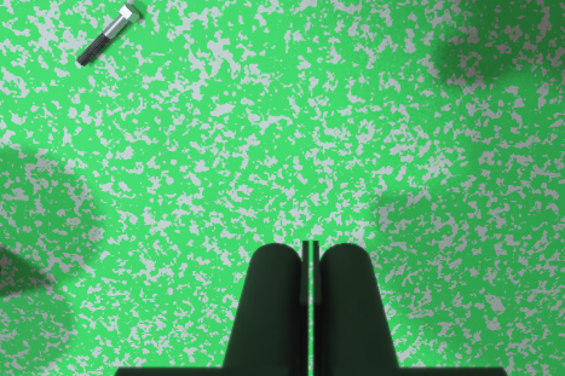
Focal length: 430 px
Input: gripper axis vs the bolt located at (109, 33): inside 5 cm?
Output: nope
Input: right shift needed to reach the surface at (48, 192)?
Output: nope
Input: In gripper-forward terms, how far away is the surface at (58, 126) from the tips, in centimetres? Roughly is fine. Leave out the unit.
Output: 12
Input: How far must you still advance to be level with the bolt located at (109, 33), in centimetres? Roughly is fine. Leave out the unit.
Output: 11
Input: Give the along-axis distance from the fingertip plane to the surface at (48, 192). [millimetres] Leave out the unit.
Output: 116
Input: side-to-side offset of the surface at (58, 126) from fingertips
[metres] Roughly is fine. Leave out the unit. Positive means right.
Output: -0.12
